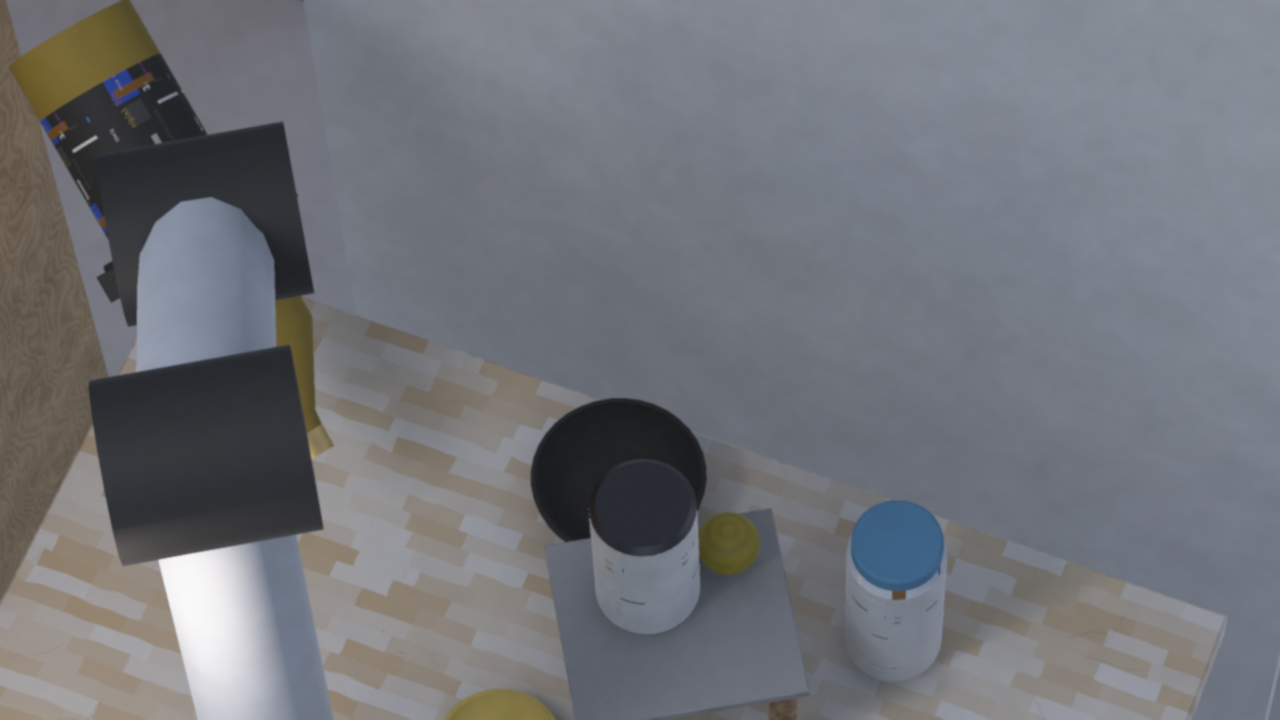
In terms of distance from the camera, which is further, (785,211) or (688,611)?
(785,211)

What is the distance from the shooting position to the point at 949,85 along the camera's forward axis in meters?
3.066

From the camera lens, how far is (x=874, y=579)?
2900 millimetres

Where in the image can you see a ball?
(728, 543)

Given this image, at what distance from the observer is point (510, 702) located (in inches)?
118.68

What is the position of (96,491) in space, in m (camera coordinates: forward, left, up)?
(3.108, 0.363, -0.088)

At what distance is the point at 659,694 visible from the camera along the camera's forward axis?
9.539 ft

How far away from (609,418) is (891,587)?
0.285 meters

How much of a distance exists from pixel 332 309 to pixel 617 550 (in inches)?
16.67

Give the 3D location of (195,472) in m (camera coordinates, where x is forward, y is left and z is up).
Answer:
(2.405, 0.230, -0.058)

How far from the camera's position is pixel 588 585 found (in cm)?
294.5

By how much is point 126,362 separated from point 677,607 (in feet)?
1.557

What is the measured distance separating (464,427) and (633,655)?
0.271m

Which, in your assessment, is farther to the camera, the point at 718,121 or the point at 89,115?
the point at 718,121

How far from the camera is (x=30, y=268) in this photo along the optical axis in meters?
3.207

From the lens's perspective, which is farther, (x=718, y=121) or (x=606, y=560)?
(x=718, y=121)

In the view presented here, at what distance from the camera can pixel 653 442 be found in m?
3.100

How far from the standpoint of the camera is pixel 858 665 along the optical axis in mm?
3022
